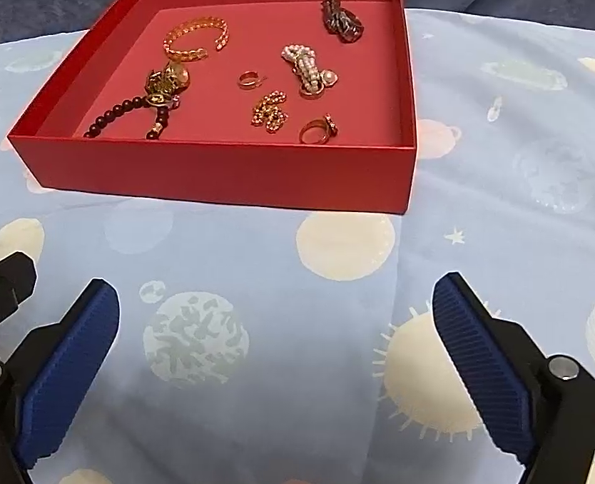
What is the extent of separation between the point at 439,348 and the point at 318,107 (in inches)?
6.93

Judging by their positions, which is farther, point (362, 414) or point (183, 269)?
point (183, 269)

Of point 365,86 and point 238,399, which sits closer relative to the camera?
point 238,399

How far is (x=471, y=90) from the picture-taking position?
0.899 ft

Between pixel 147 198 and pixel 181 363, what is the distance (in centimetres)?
10.6

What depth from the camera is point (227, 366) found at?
0.198 metres

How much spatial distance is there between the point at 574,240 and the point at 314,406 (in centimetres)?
16.1

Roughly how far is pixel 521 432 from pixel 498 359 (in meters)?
0.019

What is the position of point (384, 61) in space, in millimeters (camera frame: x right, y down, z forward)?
(67, -132, 304)

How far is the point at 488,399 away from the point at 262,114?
23.9 centimetres

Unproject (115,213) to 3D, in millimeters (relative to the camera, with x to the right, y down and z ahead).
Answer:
(-110, -15, 250)

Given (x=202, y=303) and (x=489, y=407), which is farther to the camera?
(x=202, y=303)

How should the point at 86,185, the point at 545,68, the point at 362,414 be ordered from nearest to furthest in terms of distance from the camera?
the point at 362,414, the point at 86,185, the point at 545,68

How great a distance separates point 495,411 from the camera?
8.5cm

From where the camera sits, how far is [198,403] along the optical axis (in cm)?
18.8

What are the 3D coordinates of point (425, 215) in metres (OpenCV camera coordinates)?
(0.069, -0.013, 0.231)

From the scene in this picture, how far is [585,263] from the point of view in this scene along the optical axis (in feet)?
0.661

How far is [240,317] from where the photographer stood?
0.691ft

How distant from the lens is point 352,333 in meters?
0.202

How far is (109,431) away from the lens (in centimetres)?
18.1

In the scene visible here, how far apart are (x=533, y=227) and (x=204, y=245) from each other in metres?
0.180

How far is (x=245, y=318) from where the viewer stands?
21.1 cm

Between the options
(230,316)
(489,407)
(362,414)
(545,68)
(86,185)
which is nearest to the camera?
(489,407)
